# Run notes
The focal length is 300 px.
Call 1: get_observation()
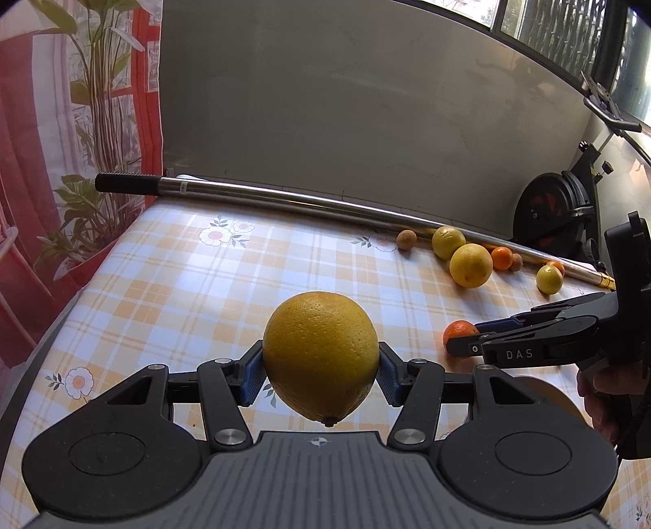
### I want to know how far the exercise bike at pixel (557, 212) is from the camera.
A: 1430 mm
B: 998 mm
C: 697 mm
B

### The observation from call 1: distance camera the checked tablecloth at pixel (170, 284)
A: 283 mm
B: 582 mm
A

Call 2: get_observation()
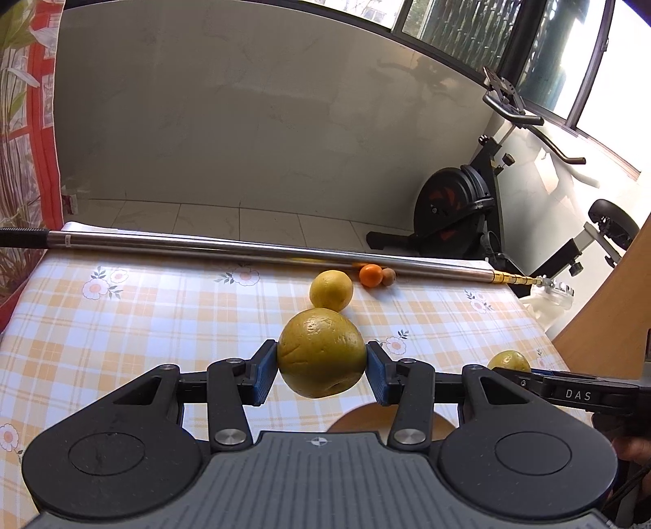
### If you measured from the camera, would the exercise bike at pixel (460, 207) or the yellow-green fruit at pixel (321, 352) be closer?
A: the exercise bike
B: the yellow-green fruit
B

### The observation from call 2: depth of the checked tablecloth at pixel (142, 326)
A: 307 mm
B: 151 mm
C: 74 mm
A

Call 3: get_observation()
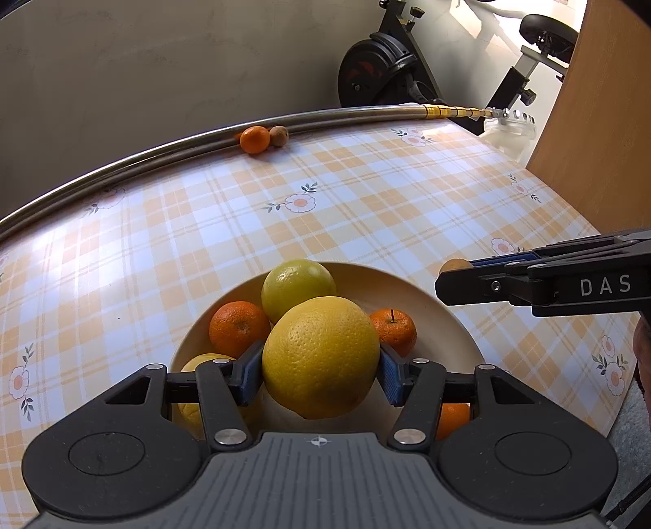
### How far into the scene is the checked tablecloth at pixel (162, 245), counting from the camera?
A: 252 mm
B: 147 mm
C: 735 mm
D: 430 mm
A

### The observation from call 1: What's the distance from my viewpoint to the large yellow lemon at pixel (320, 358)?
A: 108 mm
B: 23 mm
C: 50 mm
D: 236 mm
A

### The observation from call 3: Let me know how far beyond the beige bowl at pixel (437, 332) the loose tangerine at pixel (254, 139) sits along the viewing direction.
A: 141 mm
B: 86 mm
A

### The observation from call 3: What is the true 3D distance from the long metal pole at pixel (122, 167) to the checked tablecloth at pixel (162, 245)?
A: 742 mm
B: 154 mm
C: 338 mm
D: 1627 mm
B

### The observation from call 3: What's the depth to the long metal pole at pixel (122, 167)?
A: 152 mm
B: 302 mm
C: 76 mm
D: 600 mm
B

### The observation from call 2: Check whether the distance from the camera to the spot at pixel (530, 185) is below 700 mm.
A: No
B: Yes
A

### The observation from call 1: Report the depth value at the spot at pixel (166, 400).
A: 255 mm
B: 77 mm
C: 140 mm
B

